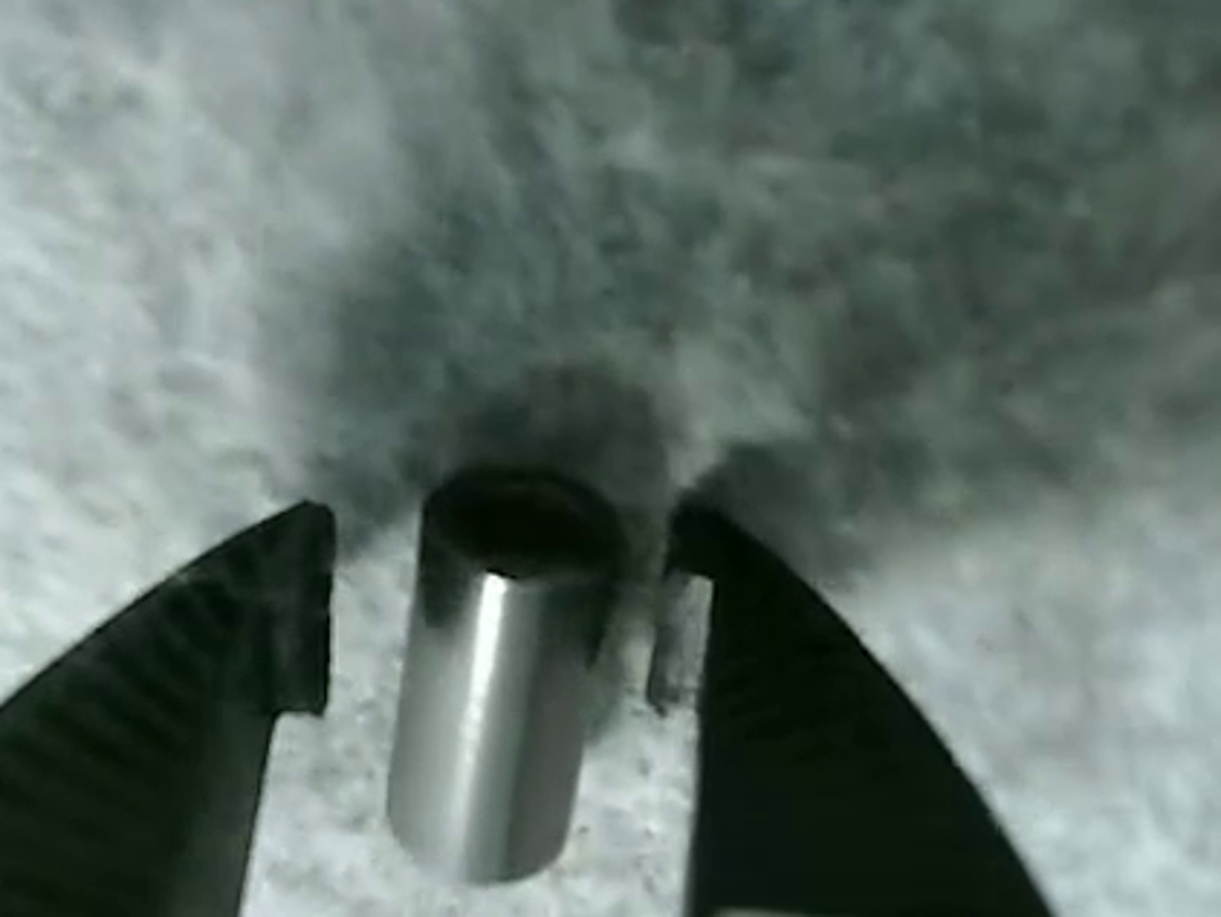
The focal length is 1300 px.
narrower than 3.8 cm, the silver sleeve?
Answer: Yep.
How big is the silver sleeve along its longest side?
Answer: It's 3.7 cm long.
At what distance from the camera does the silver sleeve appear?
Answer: It's roughly 11.2 cm from the lens.
